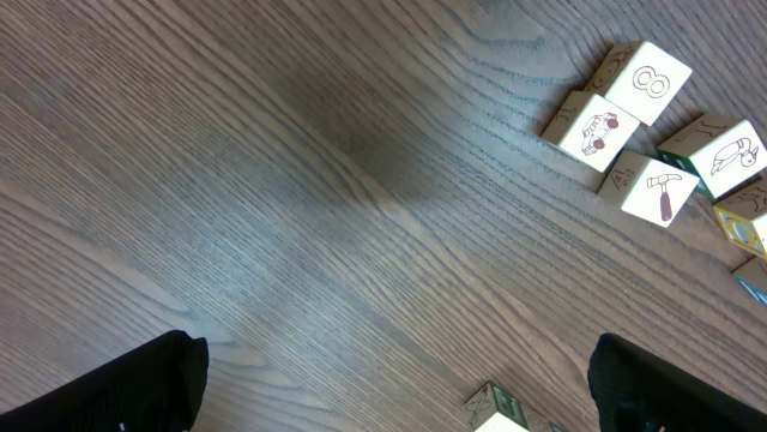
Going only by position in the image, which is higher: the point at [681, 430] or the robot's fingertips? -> The robot's fingertips.
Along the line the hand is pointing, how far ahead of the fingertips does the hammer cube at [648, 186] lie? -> 12.3 cm.
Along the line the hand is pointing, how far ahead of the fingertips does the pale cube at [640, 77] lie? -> 12.9 cm.
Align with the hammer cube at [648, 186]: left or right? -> Right.
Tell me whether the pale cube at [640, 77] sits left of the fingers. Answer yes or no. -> No.
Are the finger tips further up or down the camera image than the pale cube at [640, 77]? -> Down.
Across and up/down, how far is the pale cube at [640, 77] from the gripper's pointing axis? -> Right: 12.5 cm, up: 5.0 cm.
